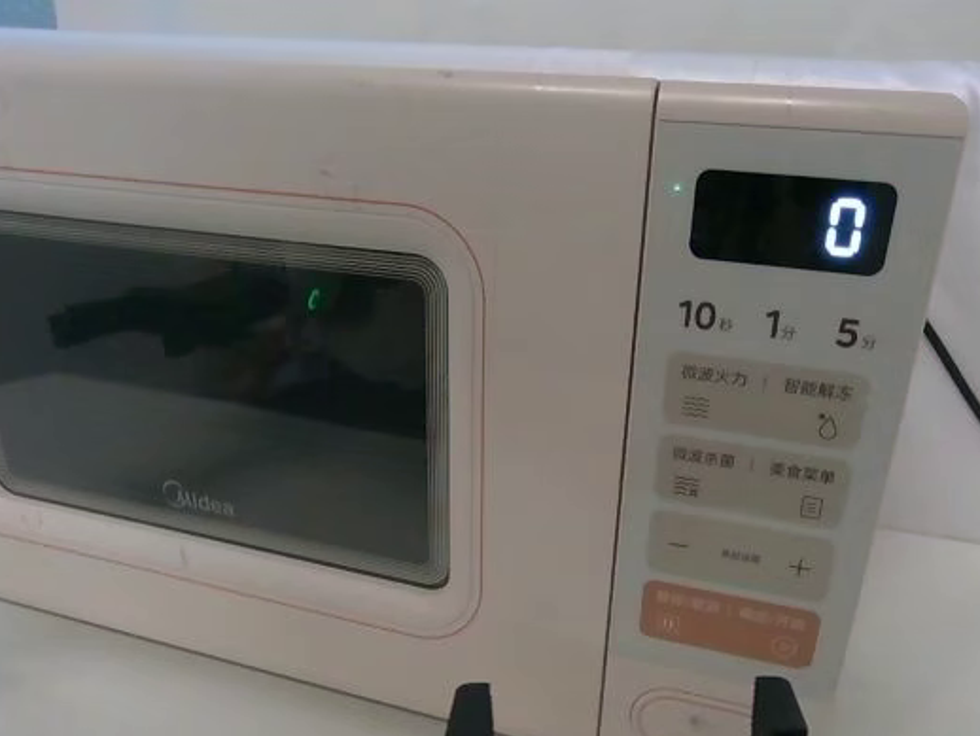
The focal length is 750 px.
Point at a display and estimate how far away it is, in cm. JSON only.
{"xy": [753, 218], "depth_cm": 20.4}
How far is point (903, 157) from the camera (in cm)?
18.9
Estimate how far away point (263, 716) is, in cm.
32.0
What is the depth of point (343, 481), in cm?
28.4
